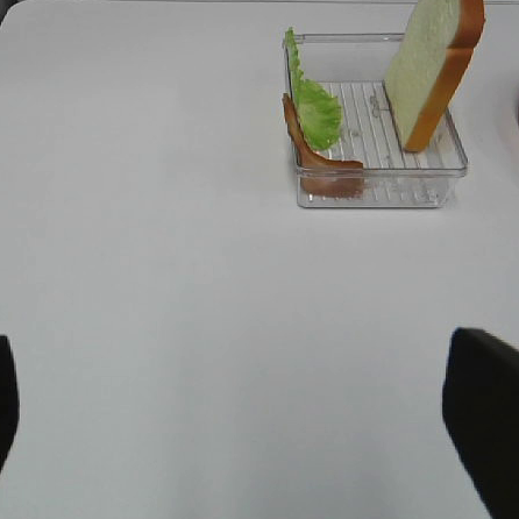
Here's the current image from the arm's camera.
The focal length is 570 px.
The bread slice at x=426, y=69: offset from the fingertips, in the hand frame, in cm? No need to be exact. Answer: 17 centimeters to the right / 2 centimeters up / 39 centimeters forward
